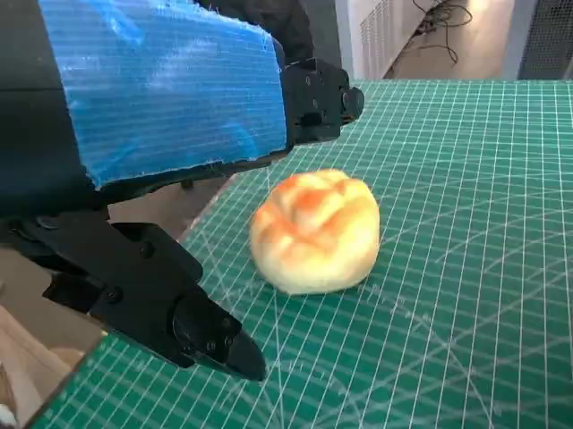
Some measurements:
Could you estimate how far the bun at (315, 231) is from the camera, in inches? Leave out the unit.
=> 7.3
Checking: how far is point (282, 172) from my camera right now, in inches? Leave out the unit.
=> 11.8
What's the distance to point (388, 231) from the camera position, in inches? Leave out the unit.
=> 9.0
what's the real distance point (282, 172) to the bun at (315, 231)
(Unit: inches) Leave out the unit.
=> 4.8
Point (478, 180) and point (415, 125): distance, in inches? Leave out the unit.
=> 3.4
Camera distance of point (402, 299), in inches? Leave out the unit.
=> 7.5
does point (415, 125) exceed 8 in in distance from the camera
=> Yes.
